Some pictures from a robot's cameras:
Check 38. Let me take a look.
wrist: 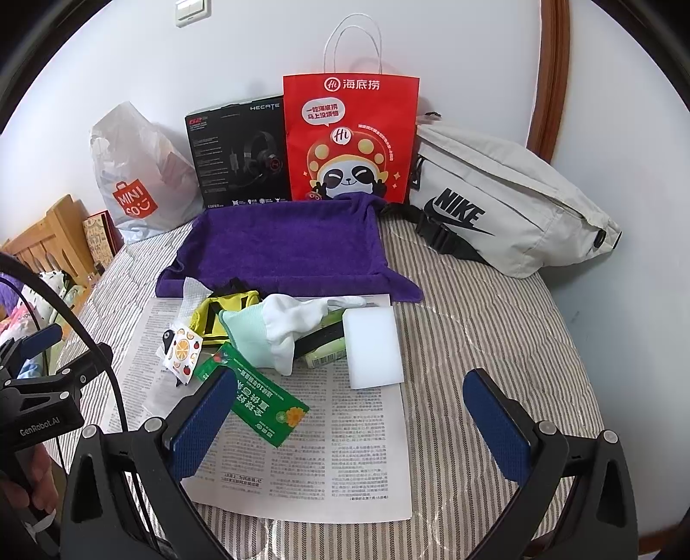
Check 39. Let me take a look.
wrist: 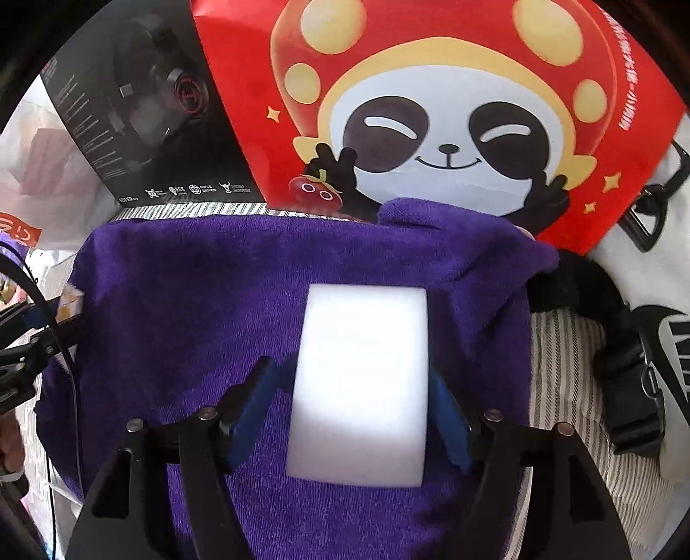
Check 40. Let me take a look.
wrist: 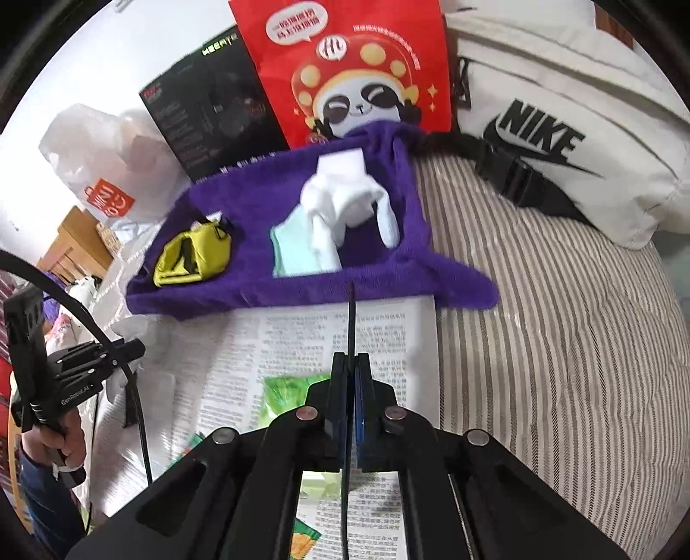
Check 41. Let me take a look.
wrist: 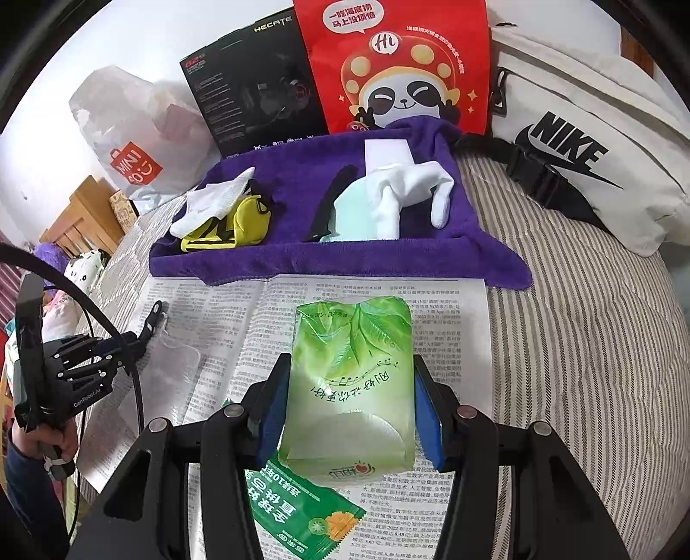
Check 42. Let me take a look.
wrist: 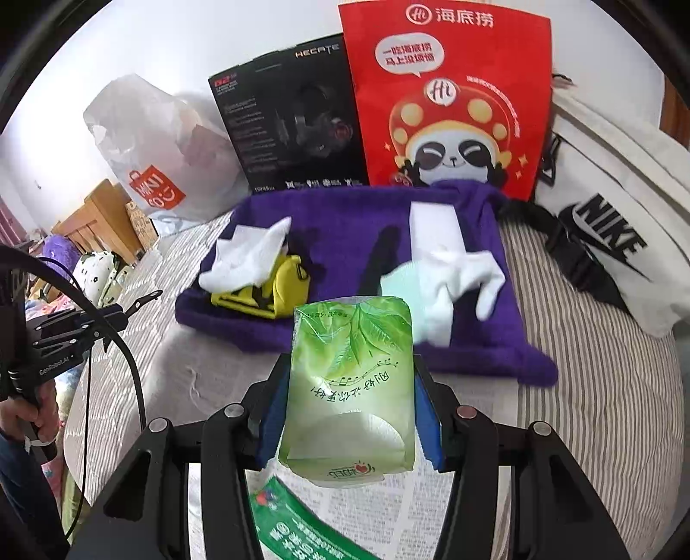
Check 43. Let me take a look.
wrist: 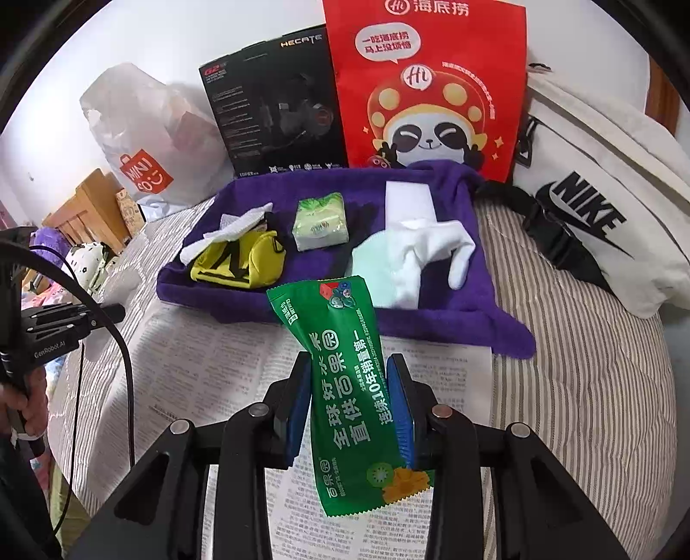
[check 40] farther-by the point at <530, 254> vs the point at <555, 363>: 50mm
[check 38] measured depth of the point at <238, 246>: 429mm
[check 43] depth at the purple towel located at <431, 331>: 190mm
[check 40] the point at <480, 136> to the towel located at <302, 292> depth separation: 52mm
